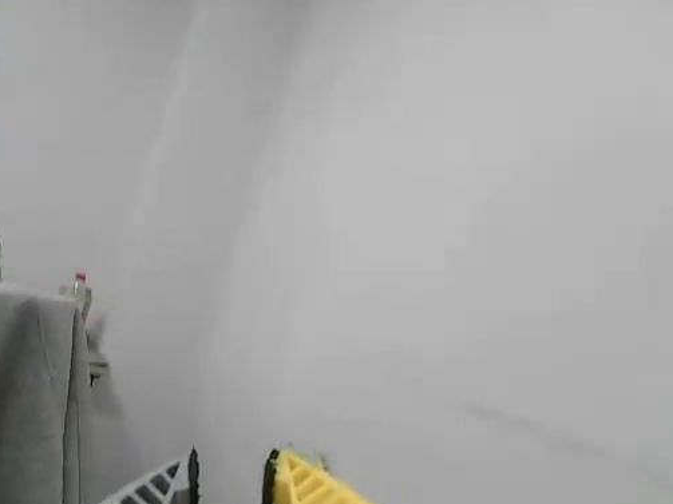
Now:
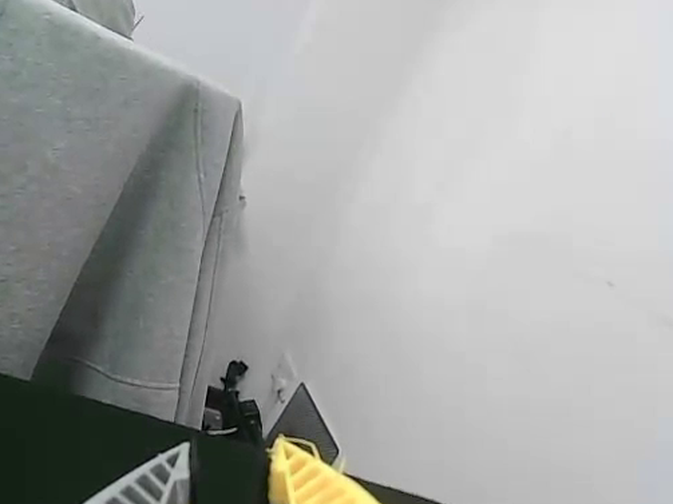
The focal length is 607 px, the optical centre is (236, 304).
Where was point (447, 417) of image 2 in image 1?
out of view
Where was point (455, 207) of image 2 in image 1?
[296, 343]
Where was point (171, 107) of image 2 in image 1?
[14, 322]
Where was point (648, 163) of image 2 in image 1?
[422, 288]
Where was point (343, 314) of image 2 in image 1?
[224, 458]
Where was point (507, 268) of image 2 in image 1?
[345, 389]
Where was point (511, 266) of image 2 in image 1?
[347, 387]
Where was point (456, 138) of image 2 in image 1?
[285, 285]
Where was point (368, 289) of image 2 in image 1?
[241, 429]
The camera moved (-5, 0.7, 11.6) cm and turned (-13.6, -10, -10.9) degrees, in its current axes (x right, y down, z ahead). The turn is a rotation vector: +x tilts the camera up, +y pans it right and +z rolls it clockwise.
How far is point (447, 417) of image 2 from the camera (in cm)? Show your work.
Match in image 1: out of view, so can't triangulate
Depth ~ 102.4 cm
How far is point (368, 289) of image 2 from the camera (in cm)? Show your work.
Match in image 1: (241, 429)
Lens distortion: small
With the camera's turn undone = (241, 429) rotated by (13.6, 10, 10.9) degrees = (337, 293)
Disparity in x = 337 - 368 = -31 px
Pixels from centre = 337 - 236 = 101 px
Depth = (focal length * move right - pixels from centre * move ahead) / disparity = (607 * (-5) - 101 * 11.6) / (-31) = (-3035 - 1171.6) / (-31) = -4206.6 / (-31) = 135.7 cm
